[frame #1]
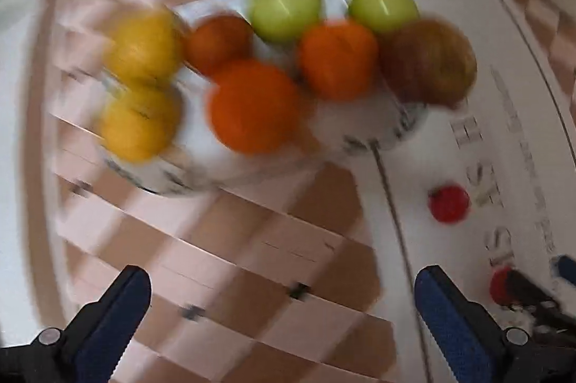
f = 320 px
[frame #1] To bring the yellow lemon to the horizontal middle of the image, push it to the right.
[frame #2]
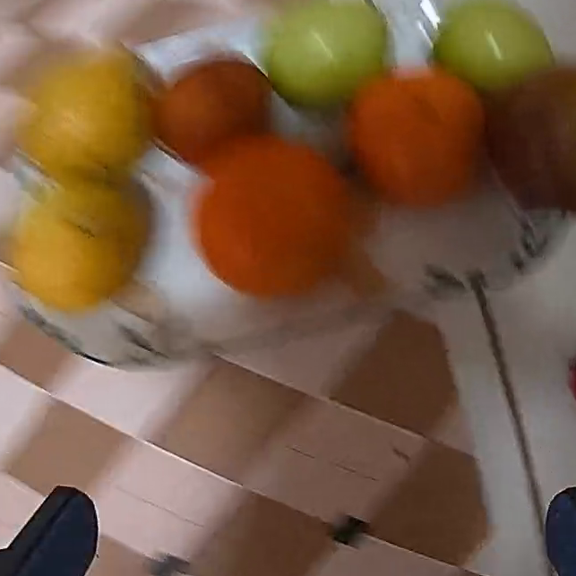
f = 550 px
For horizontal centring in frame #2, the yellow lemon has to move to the right.
